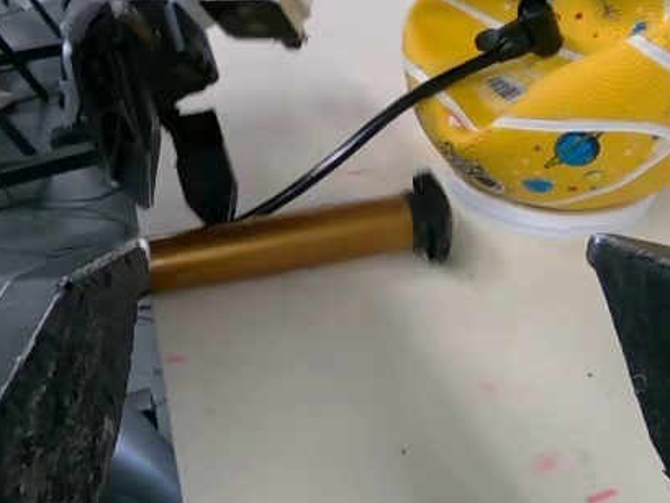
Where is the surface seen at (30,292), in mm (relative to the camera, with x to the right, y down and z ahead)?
(-34, 5, 71)

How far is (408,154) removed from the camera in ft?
1.31

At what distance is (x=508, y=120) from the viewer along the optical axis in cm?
28.5

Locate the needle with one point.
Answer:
(536, 23)

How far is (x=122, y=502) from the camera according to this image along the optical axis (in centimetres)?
48.5

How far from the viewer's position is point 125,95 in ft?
0.84

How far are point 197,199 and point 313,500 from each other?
16.6 centimetres

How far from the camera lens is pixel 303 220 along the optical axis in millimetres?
307

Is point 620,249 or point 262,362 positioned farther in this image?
point 262,362

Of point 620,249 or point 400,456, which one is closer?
point 620,249

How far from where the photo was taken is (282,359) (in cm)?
27.4

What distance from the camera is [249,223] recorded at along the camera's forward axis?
308 mm

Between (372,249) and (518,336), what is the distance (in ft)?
0.26

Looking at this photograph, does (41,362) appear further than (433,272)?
No

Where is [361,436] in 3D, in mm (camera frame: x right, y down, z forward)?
(10, 69, 244)

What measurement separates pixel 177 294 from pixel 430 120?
151 mm

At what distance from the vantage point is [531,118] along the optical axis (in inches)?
10.91

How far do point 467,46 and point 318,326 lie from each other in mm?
172
